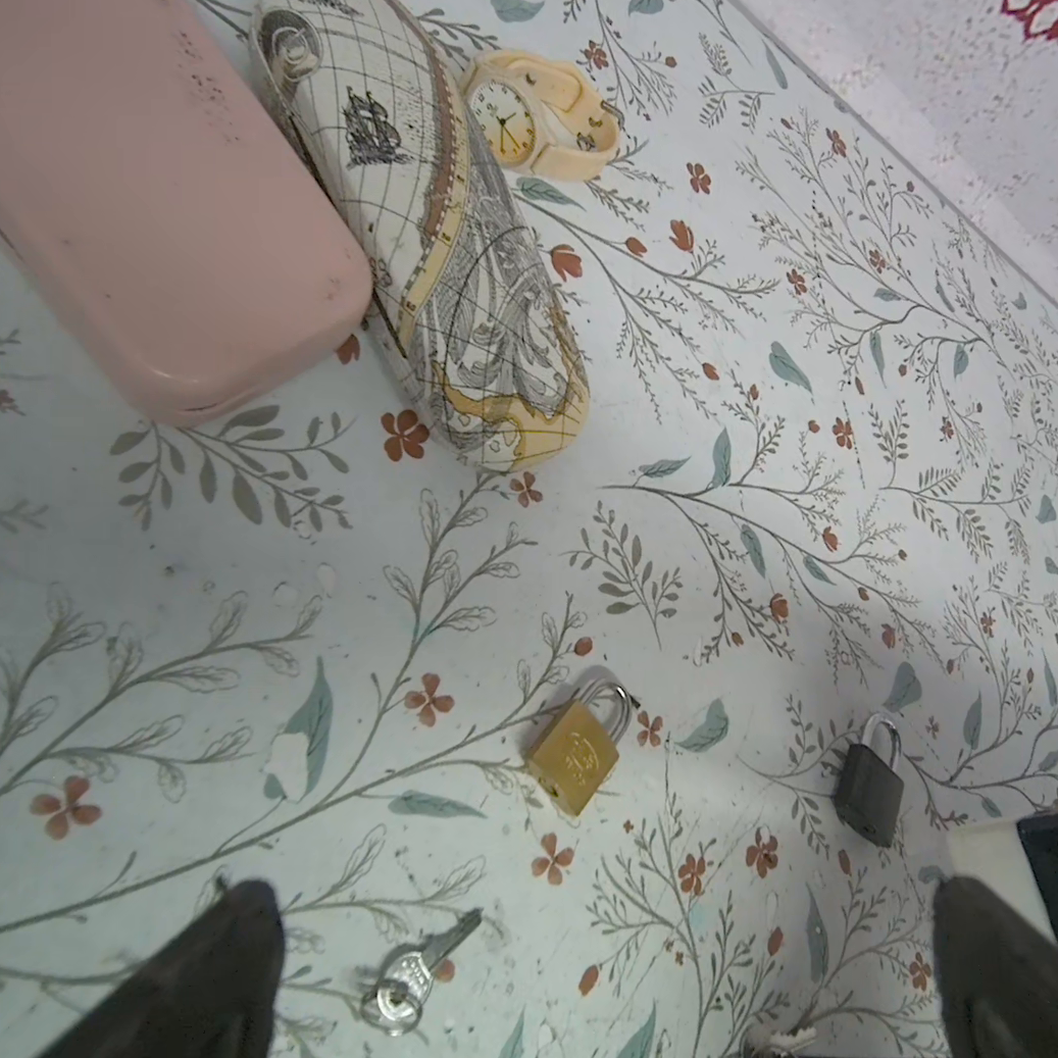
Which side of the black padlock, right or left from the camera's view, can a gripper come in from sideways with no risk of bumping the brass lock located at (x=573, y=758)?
Right.
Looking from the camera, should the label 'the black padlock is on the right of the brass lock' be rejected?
No.
